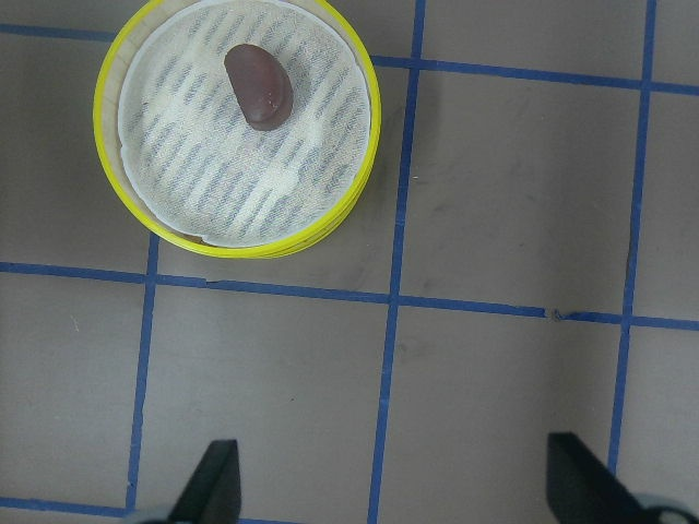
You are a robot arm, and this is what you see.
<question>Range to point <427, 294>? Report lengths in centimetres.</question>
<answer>50.6 cm.</answer>
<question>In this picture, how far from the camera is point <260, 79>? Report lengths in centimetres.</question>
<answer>38.6 cm.</answer>
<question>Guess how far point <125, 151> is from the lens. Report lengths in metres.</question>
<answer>0.406 m.</answer>
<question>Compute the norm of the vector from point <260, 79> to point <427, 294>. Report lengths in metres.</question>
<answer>0.256 m.</answer>
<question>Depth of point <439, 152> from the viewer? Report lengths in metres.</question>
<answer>0.505 m.</answer>
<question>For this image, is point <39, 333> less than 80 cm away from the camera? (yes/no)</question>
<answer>Yes.</answer>
